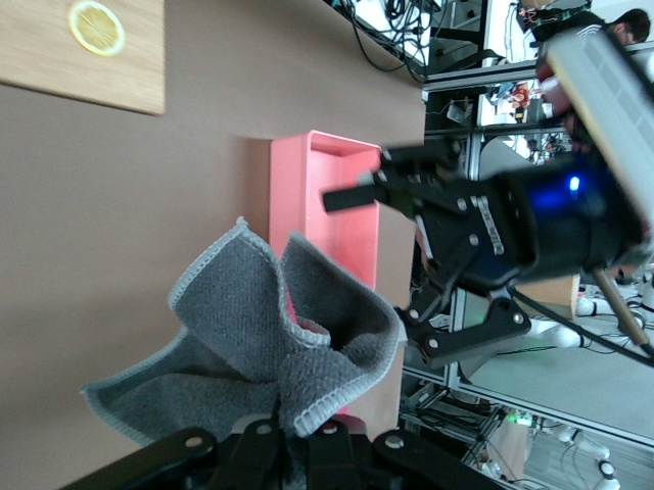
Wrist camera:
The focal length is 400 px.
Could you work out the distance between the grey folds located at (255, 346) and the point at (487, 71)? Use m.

1.282 m

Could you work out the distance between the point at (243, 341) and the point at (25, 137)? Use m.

0.437 m

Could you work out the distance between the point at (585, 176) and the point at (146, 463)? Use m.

0.253 m

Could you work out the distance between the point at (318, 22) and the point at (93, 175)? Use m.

0.534 m

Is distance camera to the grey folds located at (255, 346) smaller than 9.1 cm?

No

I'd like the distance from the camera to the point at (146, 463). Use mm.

100 mm

